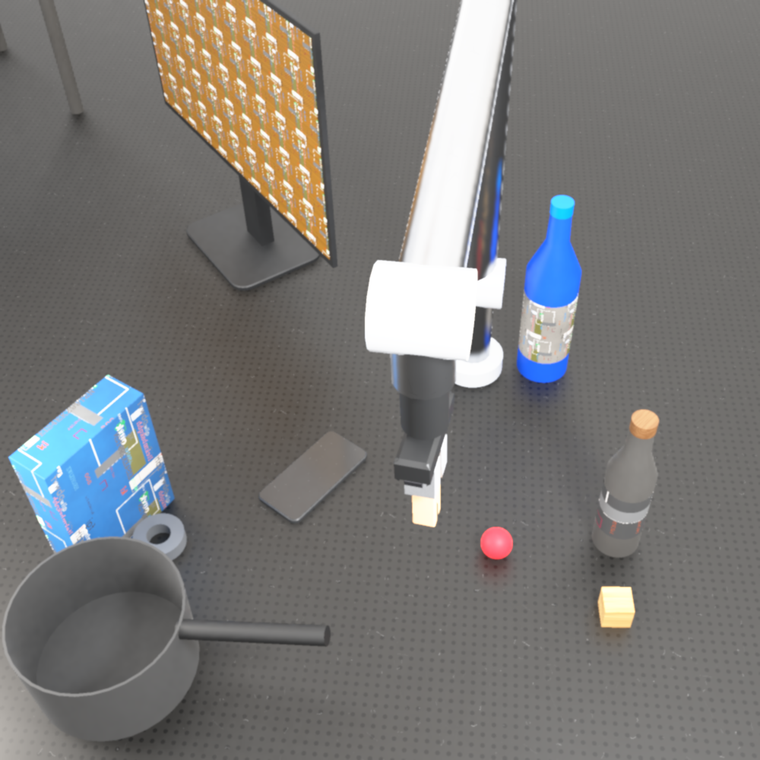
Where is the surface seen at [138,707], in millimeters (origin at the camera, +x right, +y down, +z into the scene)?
(-263, 357, 1048)

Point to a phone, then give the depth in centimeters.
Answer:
[312, 476], 132.5 centimeters

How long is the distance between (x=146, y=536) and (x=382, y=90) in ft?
3.956

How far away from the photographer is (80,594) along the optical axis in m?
1.183

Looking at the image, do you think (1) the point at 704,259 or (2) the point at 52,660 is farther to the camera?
(1) the point at 704,259

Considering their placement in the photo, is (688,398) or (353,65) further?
(353,65)

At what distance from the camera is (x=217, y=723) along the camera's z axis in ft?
3.576

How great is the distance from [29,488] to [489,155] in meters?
0.682

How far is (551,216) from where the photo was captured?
4.169ft

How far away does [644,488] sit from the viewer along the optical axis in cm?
113.0

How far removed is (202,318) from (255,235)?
0.205 m

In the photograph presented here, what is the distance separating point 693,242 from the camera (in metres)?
1.675

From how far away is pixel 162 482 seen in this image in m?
1.274

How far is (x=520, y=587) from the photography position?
3.947 feet

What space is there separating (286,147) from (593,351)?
0.560 meters

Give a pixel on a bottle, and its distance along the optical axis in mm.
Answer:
(627, 489), 1132 mm

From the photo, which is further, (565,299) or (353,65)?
(353,65)

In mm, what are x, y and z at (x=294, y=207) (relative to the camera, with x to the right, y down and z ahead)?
(-129, -261, 1454)

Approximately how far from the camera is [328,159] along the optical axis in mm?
1299
